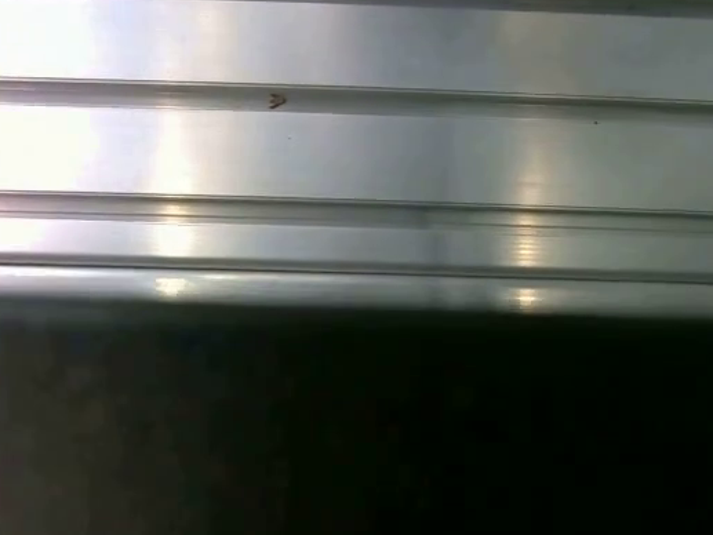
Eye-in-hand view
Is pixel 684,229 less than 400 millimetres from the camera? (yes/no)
Yes
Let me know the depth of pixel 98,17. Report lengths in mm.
190
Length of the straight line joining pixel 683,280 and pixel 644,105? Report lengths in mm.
64
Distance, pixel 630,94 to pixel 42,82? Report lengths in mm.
207
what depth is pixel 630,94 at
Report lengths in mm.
200
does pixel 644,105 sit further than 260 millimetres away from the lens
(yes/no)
No
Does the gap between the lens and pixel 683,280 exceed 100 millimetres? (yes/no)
Yes
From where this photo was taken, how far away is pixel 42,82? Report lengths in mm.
187
